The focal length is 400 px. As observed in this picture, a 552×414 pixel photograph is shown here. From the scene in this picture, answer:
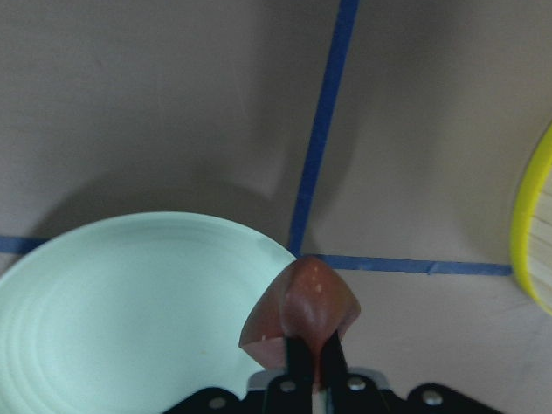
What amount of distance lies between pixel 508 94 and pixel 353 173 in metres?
0.12

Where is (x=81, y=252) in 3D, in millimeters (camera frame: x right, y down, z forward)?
(-108, 26, 226)

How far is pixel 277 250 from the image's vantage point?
24.5 centimetres

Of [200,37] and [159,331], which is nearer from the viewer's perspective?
[200,37]

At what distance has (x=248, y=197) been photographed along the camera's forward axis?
26.0 cm

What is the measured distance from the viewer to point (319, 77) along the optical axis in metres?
0.24

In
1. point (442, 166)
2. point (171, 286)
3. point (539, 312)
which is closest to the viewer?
point (171, 286)

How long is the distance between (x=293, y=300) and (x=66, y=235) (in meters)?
0.14

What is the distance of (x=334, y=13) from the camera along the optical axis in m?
0.22

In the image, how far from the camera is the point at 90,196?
227mm

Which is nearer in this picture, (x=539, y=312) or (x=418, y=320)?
(x=418, y=320)

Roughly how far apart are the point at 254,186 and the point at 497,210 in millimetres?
190

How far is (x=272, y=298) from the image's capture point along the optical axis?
171mm

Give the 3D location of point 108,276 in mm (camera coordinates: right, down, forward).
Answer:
(-99, 41, 240)

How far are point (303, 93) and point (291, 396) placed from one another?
0.18 meters

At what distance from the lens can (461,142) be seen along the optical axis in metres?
0.28

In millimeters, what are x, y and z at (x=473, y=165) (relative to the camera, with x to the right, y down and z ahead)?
(141, -30, 287)

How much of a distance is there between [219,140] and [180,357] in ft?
0.49

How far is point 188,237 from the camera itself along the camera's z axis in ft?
0.79

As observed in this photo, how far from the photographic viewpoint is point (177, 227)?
233 millimetres

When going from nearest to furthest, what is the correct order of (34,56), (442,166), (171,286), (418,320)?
(34,56) < (171,286) < (442,166) < (418,320)

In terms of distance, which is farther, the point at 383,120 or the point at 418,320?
the point at 418,320

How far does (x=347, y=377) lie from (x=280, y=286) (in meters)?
0.06
